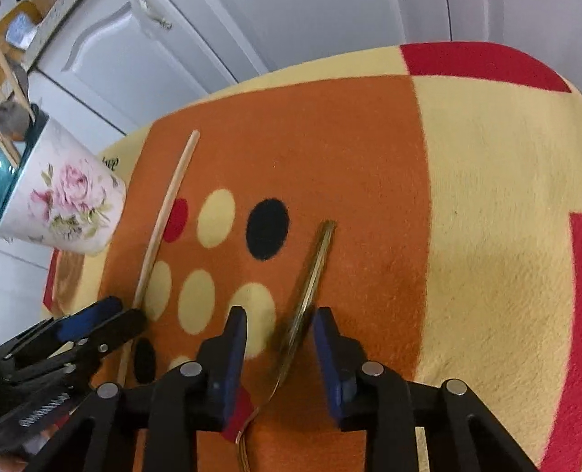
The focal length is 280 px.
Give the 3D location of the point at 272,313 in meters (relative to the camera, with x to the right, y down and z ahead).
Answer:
(-0.010, 0.040, 0.141)

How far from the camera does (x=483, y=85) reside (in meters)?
0.13

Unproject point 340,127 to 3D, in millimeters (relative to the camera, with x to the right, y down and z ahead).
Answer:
(32, -68, 166)

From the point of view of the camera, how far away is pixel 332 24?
0.38 metres

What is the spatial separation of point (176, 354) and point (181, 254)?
6.8 centimetres

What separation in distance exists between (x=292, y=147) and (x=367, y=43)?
0.40 meters

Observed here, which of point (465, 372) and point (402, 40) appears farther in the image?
point (402, 40)

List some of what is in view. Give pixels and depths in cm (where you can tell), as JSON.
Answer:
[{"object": "chopstick", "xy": [157, 235], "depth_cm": 19.4}, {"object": "patterned cloth", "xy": [501, 195], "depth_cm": 11.3}, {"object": "spoon", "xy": [11, 116]}, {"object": "golden fork", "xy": [309, 286], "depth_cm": 13.8}]

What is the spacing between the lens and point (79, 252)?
0.22m

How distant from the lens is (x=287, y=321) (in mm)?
137

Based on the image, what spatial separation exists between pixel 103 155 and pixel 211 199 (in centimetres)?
25.0

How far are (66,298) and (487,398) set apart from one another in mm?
377

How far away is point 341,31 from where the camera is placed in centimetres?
39.1

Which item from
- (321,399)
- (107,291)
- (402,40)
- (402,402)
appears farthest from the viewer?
(402,40)

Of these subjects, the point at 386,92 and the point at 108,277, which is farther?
the point at 108,277

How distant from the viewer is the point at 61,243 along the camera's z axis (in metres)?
0.19

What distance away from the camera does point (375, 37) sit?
388 mm

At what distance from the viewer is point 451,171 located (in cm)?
12.9
